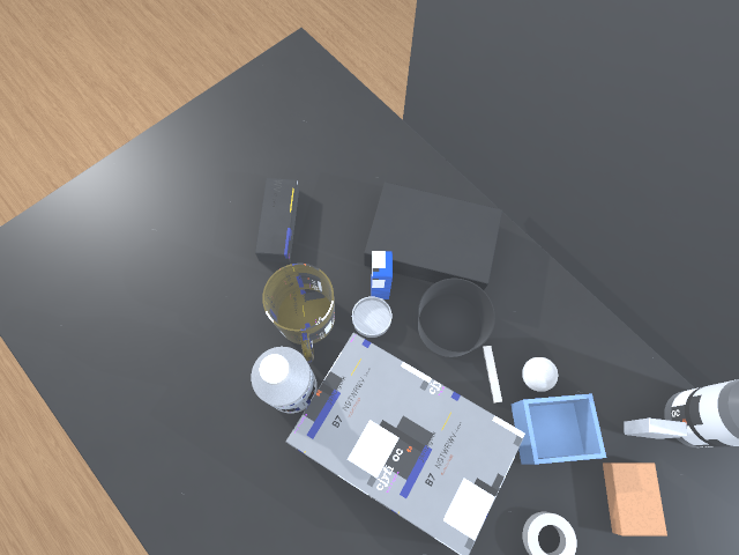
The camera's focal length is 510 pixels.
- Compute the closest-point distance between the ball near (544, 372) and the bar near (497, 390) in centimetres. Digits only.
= 3
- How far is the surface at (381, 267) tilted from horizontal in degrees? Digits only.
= 0
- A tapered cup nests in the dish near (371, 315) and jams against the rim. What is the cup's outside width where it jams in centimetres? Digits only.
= 5
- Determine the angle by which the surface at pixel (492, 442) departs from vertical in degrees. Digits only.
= 90
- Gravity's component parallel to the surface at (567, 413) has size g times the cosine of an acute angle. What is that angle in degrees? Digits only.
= 90
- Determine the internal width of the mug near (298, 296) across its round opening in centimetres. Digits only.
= 8
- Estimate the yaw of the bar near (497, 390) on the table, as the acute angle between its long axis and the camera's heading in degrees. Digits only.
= 9
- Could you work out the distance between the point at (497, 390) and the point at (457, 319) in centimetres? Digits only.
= 10
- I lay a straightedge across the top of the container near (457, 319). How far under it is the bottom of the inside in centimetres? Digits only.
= 5
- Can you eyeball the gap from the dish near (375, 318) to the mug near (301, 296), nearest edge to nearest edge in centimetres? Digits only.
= 2
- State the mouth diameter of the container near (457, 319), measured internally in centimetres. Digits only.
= 9
